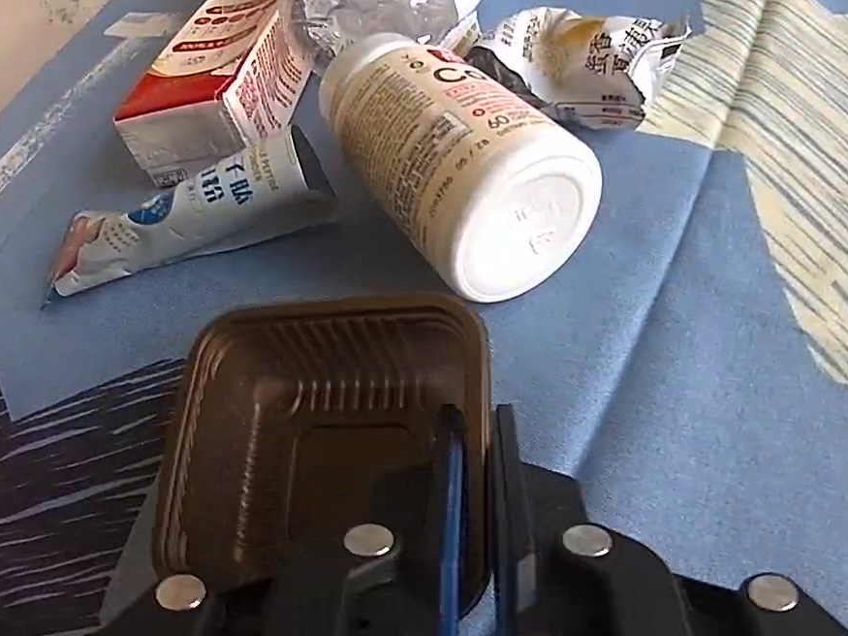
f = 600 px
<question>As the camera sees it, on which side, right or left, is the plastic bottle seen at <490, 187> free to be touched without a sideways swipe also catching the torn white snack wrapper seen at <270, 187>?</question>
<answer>Right.</answer>
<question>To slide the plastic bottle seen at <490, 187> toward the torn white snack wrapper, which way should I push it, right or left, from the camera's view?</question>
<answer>Left.</answer>
